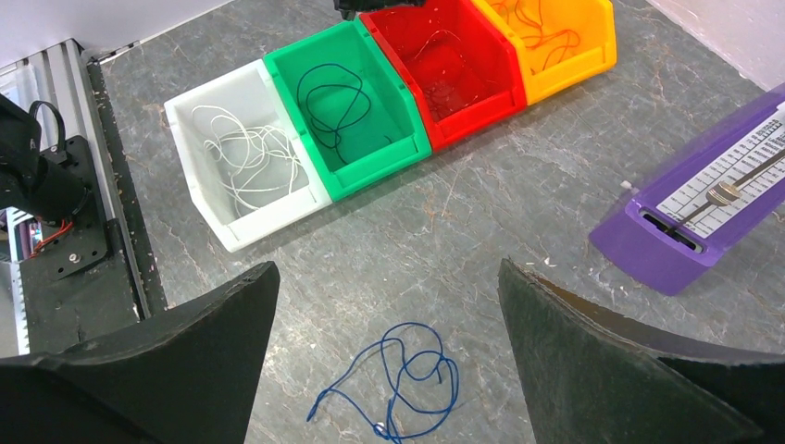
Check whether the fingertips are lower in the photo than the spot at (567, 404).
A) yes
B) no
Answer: B
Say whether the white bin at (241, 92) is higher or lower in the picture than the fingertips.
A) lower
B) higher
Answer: B
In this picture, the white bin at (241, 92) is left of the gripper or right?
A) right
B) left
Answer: B
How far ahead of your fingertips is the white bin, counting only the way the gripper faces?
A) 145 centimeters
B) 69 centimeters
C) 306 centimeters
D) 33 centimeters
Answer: D
